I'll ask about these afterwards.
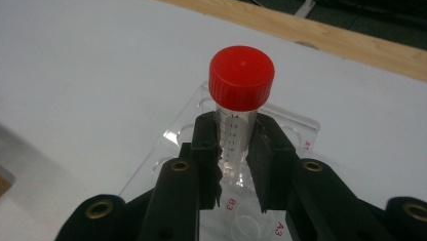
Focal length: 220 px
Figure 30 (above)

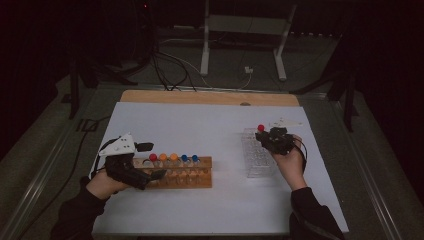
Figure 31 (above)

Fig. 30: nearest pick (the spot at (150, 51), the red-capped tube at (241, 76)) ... The red-capped tube at (241, 76).
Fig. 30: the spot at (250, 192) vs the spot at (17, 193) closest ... The spot at (250, 192).
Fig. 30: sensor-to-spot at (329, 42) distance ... 321mm.
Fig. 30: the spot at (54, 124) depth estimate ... 219mm.
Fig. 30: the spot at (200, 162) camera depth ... 75mm.
